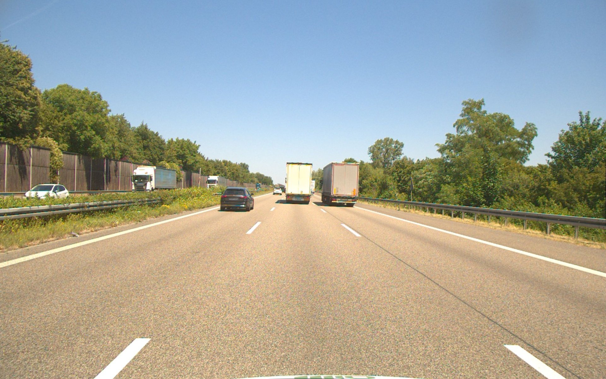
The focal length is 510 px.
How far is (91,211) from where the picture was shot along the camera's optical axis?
1981 centimetres

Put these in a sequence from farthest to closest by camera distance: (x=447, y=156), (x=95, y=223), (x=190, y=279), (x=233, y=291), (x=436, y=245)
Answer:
(x=447, y=156) → (x=95, y=223) → (x=436, y=245) → (x=190, y=279) → (x=233, y=291)

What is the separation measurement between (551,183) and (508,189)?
4.51 meters

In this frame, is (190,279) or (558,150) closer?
(190,279)

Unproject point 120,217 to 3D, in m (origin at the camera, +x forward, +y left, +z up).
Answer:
(21.28, 7.81, -1.22)

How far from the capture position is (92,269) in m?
9.38

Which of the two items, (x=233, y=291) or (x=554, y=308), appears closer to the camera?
(x=554, y=308)

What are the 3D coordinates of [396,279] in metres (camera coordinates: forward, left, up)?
(8.85, -1.54, -1.54)

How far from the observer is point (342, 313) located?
635 cm

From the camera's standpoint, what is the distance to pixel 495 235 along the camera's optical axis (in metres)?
18.7

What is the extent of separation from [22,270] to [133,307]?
3991mm

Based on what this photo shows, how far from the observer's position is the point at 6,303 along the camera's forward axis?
22.1ft

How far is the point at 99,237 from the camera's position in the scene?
1530 cm

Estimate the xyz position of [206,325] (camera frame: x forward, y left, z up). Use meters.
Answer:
(5.78, 1.15, -1.50)

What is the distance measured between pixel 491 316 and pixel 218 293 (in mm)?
3771

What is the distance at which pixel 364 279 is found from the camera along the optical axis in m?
8.76

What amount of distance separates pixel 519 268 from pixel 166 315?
727 cm

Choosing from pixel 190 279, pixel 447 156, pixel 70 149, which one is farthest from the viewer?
pixel 70 149

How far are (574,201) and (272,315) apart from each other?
79.7 ft

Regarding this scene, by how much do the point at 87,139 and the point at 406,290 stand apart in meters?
67.4

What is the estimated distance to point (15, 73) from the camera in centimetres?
5284

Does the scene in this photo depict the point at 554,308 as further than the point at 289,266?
No

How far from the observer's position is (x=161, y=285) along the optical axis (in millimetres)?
8012
